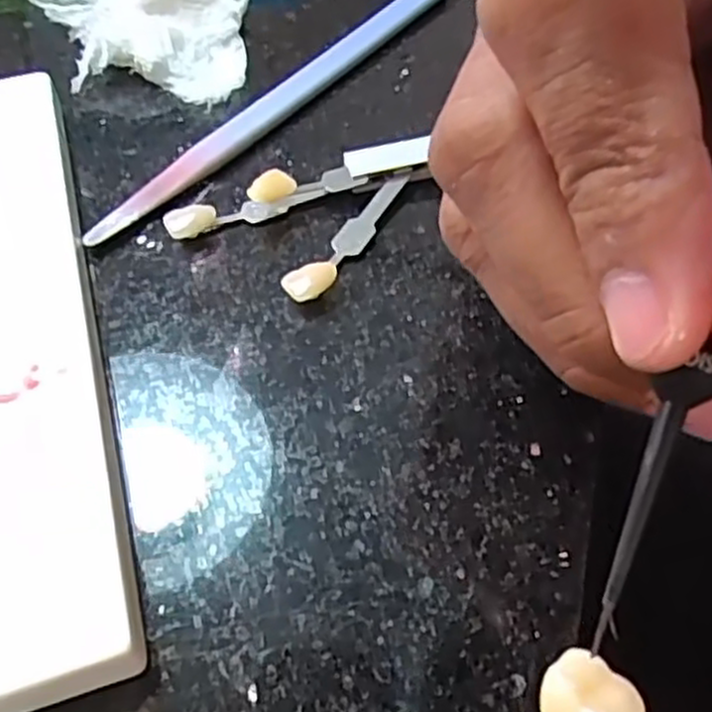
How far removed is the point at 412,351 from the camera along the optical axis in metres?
0.155

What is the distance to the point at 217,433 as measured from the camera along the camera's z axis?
0.143 m

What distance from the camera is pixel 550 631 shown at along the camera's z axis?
122 millimetres

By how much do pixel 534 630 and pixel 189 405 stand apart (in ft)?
0.238

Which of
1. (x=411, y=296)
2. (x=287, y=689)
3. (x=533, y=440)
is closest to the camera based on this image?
(x=287, y=689)

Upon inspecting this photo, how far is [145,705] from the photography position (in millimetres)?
116

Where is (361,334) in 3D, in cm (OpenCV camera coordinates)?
(0.1, -0.4, 15.7)

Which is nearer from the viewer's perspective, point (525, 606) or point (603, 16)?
point (603, 16)

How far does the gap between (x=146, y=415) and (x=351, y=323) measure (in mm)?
45

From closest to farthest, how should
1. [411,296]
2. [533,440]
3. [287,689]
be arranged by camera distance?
1. [287,689]
2. [533,440]
3. [411,296]

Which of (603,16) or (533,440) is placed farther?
(533,440)

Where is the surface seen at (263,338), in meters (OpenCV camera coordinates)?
(-0.019, -0.004, 0.157)

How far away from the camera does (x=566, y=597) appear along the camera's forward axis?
0.412ft

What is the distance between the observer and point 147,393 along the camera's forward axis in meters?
0.149

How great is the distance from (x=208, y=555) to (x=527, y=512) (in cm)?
5.4

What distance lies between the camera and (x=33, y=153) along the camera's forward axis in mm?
181

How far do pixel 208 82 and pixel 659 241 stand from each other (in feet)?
0.530

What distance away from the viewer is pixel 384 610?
12.4cm

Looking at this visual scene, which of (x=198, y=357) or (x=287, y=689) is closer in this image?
(x=287, y=689)

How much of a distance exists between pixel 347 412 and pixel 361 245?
42mm

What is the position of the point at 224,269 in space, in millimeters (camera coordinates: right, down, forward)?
(-29, -19, 169)

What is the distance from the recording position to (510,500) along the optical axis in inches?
5.34
